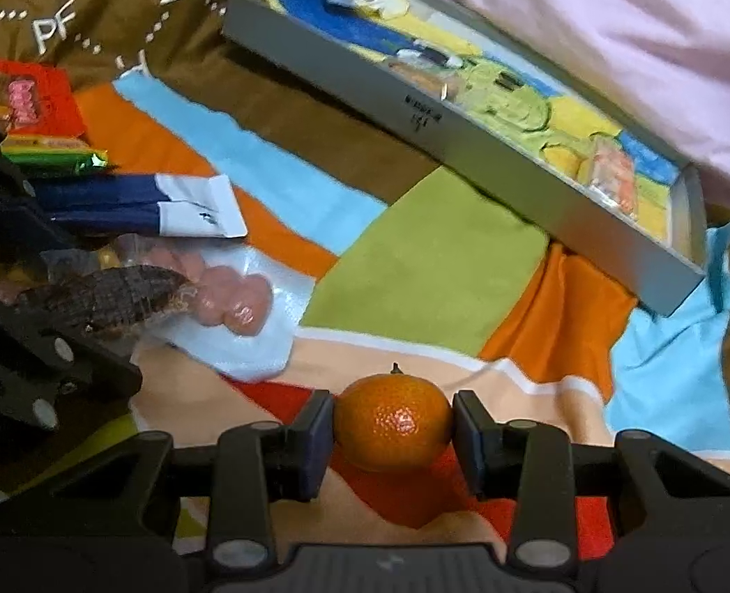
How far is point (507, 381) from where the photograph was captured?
218mm

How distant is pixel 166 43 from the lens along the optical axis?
0.313 metres

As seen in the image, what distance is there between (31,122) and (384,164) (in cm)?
19.7

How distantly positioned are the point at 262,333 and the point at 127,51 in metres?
0.234

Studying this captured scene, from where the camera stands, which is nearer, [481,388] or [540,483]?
[540,483]

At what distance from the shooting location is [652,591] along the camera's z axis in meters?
0.044

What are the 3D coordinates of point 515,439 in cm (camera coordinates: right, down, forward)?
(3.1, 3.0, 10.2)

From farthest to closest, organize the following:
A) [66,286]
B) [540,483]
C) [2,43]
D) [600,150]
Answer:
[600,150]
[2,43]
[66,286]
[540,483]

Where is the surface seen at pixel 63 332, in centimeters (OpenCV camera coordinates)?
(-8.0, 1.0, 12.0)

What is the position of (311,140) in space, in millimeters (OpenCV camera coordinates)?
(-32, -90, 288)

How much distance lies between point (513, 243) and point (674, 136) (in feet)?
0.878

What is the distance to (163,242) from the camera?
0.211 m

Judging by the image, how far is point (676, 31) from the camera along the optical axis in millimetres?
373

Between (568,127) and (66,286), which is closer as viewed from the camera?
(66,286)

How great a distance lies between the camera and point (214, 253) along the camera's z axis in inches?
8.87

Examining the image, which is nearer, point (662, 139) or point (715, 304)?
point (715, 304)

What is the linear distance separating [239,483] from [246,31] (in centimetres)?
31.9

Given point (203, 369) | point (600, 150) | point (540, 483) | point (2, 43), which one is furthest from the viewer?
point (600, 150)

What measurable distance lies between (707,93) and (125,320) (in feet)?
1.646

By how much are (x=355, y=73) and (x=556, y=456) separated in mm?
259

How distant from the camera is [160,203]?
0.214m

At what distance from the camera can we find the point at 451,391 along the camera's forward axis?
0.215 meters

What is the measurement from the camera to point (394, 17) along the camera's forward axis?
0.457m
